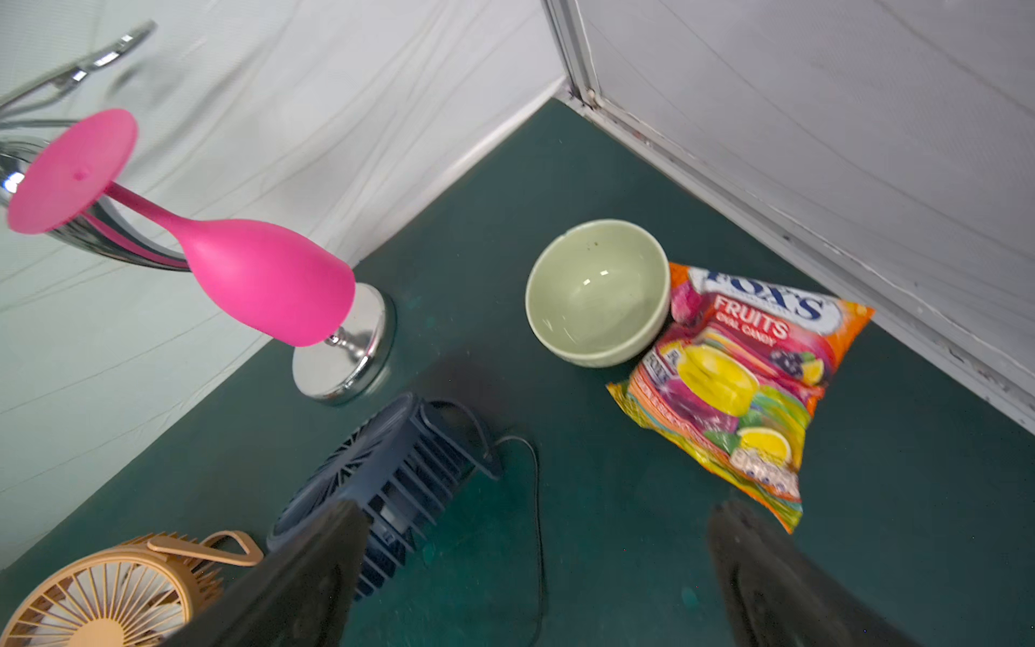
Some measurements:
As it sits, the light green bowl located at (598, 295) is 6.8 cm tall.
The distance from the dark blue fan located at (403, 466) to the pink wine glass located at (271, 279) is 16.3 cm.
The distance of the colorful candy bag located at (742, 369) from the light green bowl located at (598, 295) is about 14.1 cm.
